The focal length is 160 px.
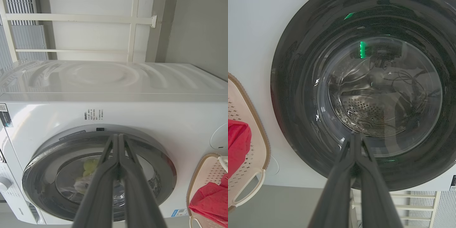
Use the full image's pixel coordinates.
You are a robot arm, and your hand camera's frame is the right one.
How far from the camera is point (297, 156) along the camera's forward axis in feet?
1.525

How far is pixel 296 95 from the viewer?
341 mm

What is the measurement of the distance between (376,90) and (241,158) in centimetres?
32.4

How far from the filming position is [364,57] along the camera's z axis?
12.59 inches

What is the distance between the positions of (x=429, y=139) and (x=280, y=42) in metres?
0.371

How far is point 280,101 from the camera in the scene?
1.152 feet

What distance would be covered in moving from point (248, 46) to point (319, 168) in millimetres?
325

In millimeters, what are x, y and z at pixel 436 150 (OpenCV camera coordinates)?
(214, 84, 329)

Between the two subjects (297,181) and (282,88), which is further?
(297,181)

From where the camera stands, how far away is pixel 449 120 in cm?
30.1

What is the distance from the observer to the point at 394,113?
361 mm

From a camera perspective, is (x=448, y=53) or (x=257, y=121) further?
(x=257, y=121)

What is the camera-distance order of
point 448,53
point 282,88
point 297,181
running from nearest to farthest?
point 448,53 → point 282,88 → point 297,181

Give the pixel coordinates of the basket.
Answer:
[252,132]

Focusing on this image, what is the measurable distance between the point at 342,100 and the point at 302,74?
113 mm

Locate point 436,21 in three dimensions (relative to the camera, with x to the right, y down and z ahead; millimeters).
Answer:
(158, -155, 235)

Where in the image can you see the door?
(379, 92)

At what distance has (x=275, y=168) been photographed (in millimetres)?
509

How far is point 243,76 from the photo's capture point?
15.10 inches
